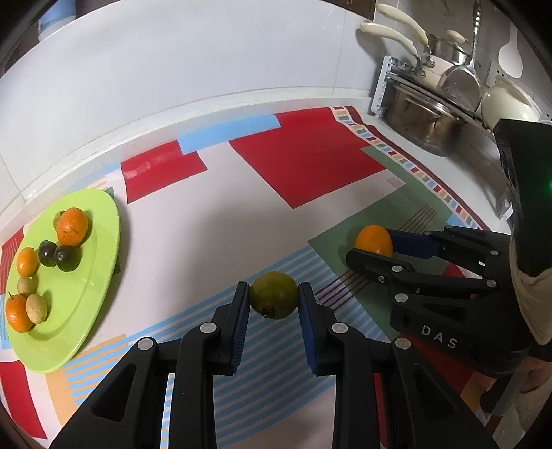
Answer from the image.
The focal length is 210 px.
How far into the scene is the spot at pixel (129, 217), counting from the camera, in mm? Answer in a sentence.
From the viewpoint of this photo, the spot at pixel (129, 217) is 183 millimetres away.
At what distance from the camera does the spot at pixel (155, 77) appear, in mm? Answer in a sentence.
From where the picture was taken, the spot at pixel (155, 77) is about 178 millimetres away.
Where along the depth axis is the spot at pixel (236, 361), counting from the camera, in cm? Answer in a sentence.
Seen from the camera, the spot at pixel (236, 361) lies at a depth of 6.9 centimetres.
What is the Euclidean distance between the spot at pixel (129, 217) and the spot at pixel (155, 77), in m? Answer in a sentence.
The spot at pixel (155, 77) lies at a distance from the spot at pixel (129, 217) of about 0.178 metres.
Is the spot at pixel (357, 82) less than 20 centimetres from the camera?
no
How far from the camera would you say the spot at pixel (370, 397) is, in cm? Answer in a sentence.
In camera coordinates, the spot at pixel (370, 397) has a depth of 4.1 centimetres.
